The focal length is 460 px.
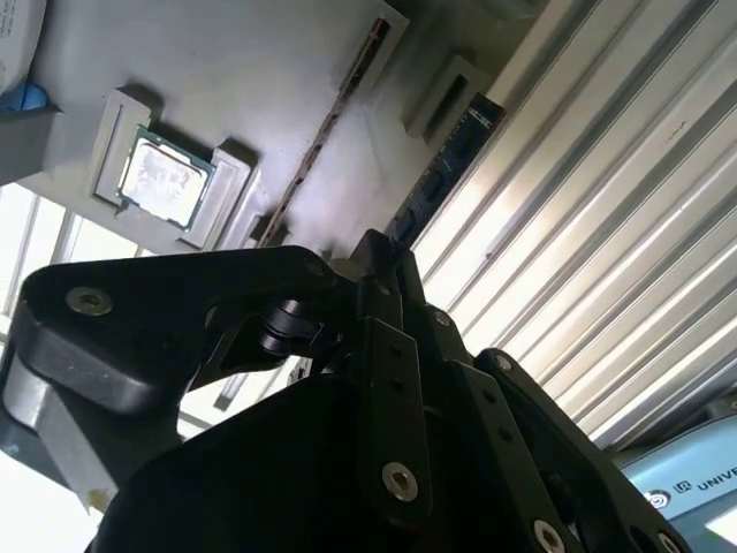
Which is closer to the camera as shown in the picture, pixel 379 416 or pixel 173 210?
pixel 379 416

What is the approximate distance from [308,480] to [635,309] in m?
0.243

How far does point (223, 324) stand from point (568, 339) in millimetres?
225

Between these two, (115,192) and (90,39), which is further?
(115,192)

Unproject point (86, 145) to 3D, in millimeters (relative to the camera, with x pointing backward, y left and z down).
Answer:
(-208, 130, -60)

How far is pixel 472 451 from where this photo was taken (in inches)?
3.08

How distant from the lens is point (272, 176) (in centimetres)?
21.1

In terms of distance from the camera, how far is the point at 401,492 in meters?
0.061

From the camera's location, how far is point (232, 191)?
20.9 cm

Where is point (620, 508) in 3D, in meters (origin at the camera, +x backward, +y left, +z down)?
(-0.079, -0.044, 0.041)

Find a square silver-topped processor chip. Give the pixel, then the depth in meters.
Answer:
(165, 177), 0.203 meters

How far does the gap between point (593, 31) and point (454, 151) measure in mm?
106

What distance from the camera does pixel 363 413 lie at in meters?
0.071

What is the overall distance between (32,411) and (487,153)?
0.643 feet

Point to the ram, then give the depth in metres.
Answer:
[455,156], 0.138 metres

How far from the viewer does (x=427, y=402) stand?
9.9 cm

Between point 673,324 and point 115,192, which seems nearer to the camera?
point 115,192

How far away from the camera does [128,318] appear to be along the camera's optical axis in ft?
0.240

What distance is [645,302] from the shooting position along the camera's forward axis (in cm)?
24.9
